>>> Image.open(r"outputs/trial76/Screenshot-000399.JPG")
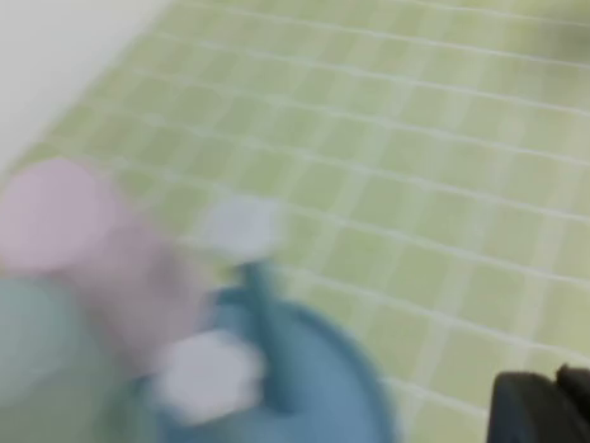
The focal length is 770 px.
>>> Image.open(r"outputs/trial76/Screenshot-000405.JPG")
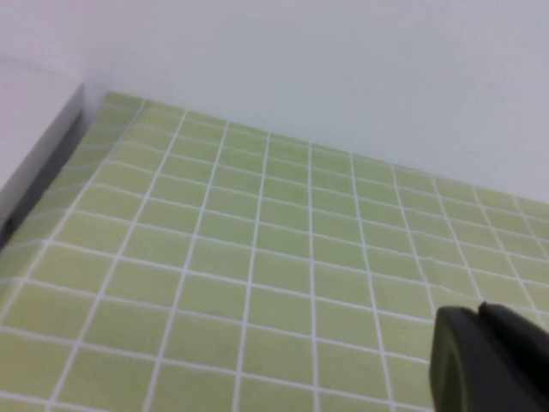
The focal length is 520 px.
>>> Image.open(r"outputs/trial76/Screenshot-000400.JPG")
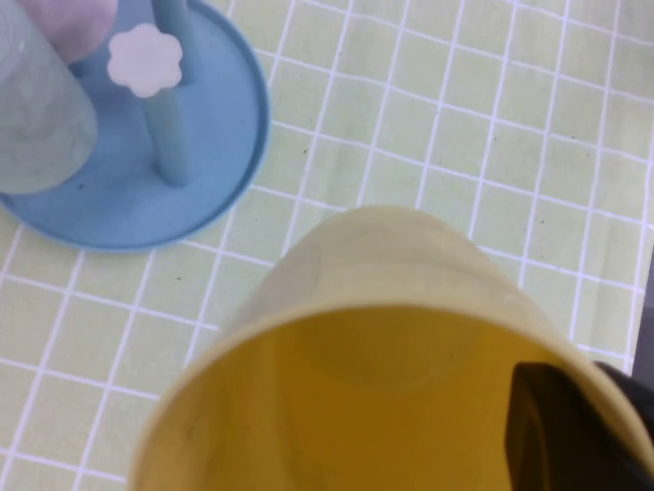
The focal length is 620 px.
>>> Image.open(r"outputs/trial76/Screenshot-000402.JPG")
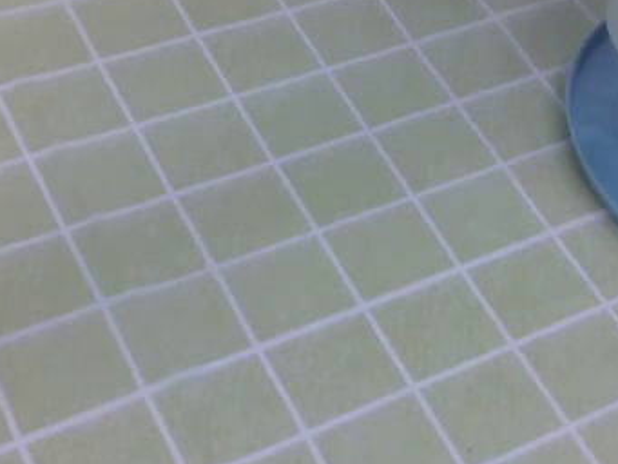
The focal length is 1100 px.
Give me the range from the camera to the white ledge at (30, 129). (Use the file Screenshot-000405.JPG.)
around 46.5 cm

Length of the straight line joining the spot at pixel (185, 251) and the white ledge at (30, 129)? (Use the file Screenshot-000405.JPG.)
around 20.1 cm

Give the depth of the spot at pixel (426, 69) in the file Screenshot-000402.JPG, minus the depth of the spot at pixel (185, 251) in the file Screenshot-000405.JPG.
15.3 cm

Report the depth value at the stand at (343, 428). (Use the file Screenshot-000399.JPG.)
around 39.0 cm

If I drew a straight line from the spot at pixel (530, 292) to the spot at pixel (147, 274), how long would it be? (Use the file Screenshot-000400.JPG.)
around 25.6 cm

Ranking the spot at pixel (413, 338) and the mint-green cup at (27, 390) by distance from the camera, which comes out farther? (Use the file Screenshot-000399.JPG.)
the spot at pixel (413, 338)

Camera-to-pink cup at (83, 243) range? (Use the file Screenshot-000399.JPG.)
around 29.8 cm

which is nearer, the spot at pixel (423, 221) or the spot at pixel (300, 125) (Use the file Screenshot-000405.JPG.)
the spot at pixel (423, 221)

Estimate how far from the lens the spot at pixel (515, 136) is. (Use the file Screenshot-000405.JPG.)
around 57.0 cm

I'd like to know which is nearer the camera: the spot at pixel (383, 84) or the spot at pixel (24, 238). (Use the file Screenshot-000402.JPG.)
the spot at pixel (24, 238)

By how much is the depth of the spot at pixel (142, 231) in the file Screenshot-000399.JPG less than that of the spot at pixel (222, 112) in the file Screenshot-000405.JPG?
23.1 cm

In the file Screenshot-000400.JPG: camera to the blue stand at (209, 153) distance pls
around 42.3 cm

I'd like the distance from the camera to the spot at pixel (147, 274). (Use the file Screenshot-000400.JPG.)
around 39.7 cm

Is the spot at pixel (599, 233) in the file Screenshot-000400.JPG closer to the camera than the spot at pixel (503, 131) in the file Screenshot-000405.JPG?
yes

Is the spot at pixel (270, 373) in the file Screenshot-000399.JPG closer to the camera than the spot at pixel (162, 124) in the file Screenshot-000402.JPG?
yes

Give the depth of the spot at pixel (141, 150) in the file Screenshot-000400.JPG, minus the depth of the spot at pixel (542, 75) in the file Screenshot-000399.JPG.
-17.0 cm

